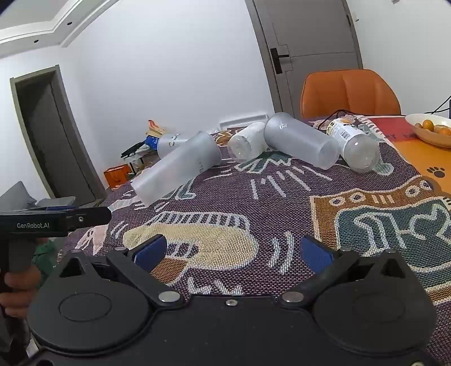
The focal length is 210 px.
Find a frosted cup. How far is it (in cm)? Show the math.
Location: (196, 155)
Edge pixels: (135, 191), (216, 143)
Size in the image = √((216 − 135)² + (191 − 143)²) = 94 px
Physical size ≈ 18.5 cm
Distance from the camera = focal length × physical size / size in the image = 210 × 18.5 / 94 = 41.3 cm
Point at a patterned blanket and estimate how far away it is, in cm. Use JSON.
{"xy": [234, 226], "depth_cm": 27.2}
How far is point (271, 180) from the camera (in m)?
0.351
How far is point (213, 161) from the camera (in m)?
0.433
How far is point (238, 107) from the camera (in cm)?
184.1
